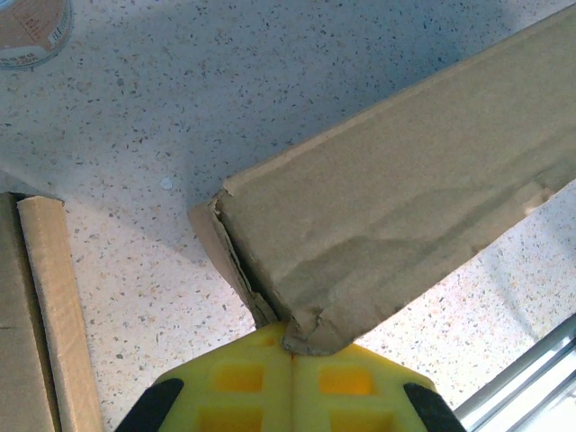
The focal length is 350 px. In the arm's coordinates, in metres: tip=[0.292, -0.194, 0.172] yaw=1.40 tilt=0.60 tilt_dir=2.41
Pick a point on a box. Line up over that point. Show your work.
Box: at (47, 377)
Spot straight below the gripper: (214, 271)
Gap right in the picture ~ -0.086 m
Gap up in the picture ~ -0.042 m
Picture right, in the arm's axes = (cos(yaw), sin(yaw)) = (cos(1.40), sin(1.40)) = (0.170, 0.985)
Picture up, in the arm's axes = (-sin(yaw), cos(yaw)) = (-0.985, 0.170)
Move = gap right * picture right + gap up * picture up = -0.086 * (0.170, 0.985) + (-0.042) * (-0.985, 0.170) = (0.027, -0.092) m
New position = tip + move = (0.292, -0.194) + (0.027, -0.092) = (0.319, -0.286) m
Distance to move = sqrt(0.027**2 + (-0.092)**2) = 0.096 m
Lined up before moving (within 0.02 m)? 0.096 >= 0.02, so no
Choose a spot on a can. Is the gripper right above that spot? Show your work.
Can: at (34, 26)
Spot straight below the gripper: (214, 271)
Gap right in the picture ~ -0.098 m
Gap up in the picture ~ 0.135 m
Picture right, in the arm's axes = (cos(yaw), sin(yaw)) = (cos(1.40), sin(1.40)) = (0.170, 0.985)
Picture up, in the arm's axes = (-sin(yaw), cos(yaw)) = (-0.985, 0.170)
Move = gap right * picture right + gap up * picture up = -0.098 * (0.170, 0.985) + 0.135 * (-0.985, 0.170) = (-0.150, -0.074) m
New position = tip + move = (0.292, -0.194) + (-0.150, -0.074) = (0.142, -0.268) m
Distance to move = sqrt((-0.150)**2 + (-0.074)**2) = 0.167 m
Lined up (within 0.02 m)? 0.167 >= 0.02, so no
